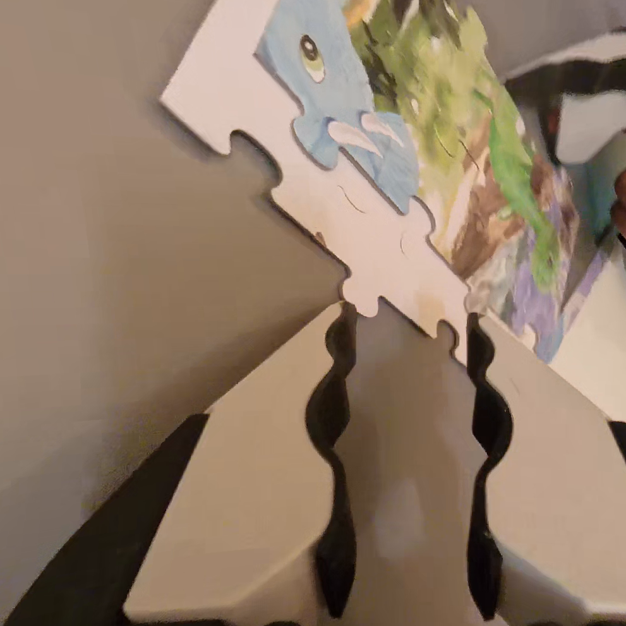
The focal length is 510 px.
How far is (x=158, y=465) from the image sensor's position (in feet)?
0.292

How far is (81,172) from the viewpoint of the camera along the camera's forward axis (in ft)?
0.373

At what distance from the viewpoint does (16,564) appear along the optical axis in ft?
0.325

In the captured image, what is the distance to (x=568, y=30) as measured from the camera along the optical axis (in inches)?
11.27

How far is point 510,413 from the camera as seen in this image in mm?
88

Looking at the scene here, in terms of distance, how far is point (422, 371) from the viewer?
179mm

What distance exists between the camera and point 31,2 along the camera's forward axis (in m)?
0.112

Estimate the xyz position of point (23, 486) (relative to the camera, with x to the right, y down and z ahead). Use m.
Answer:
(-0.049, 0.032, 0.101)

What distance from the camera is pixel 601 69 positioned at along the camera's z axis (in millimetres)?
211

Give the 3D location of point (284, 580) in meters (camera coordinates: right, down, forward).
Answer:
(-0.003, 0.036, 0.066)

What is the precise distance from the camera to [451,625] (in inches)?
7.10

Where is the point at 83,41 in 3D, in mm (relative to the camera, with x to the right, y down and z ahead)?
(-40, -51, 117)
